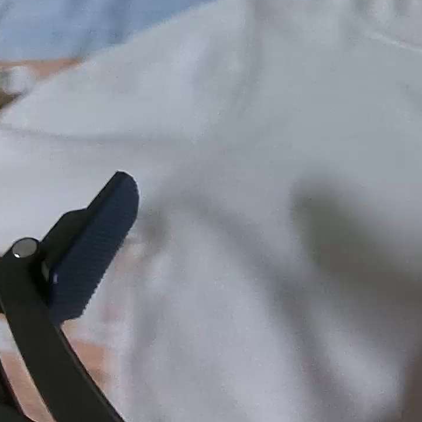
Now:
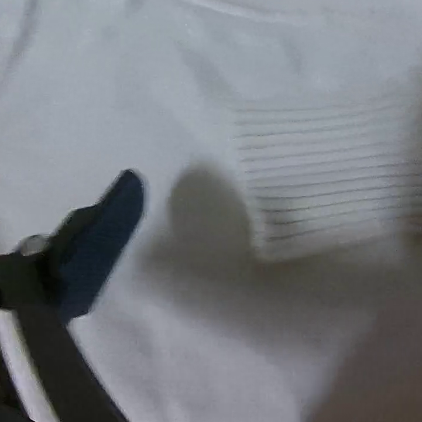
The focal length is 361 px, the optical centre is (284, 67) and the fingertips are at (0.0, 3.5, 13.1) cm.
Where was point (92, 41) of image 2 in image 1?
[316, 74]
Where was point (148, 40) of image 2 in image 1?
[366, 73]
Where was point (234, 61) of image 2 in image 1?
out of view
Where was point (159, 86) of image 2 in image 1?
[382, 109]
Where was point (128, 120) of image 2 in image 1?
[361, 136]
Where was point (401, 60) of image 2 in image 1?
out of view
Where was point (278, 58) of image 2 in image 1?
out of view
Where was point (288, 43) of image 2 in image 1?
out of view
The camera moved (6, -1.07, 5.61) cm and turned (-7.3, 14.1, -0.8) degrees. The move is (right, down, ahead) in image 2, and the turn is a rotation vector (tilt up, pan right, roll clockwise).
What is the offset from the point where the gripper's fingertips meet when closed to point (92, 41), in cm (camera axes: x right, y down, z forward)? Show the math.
In image 1: (316, 74)
Lens distortion: too large to triangulate
Estimated depth ≈ 15.4 cm
Right of the camera ≈ -9.1 cm
Down from the camera ≈ -1.2 cm
From the fingertips = (right, down, depth) − fingertips = (-9.1, -1.2, 15.4) − (0.0, 3.5, 13.1) = (-9.1, -4.7, 2.3) cm
Would the fingertips close on that exact spot? no
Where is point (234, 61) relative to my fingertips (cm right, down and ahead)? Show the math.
In image 1: out of view, so can't triangulate
Estimated depth ≈ 16.4 cm
Right of the camera = (x − centre x) × depth / focal length = (234 − 284) × 16.4 / 361 = -2.3 cm
Down from the camera = (y − centre y) × depth / focal length = (61 − 67) × 16.4 / 361 = -0.3 cm
From the fingertips = (right, down, depth) − fingertips = (-2.3, -0.3, 16.4) − (0.0, 3.5, 13.1) = (-2.3, -3.8, 3.3) cm
Would the fingertips close on that exact spot? no
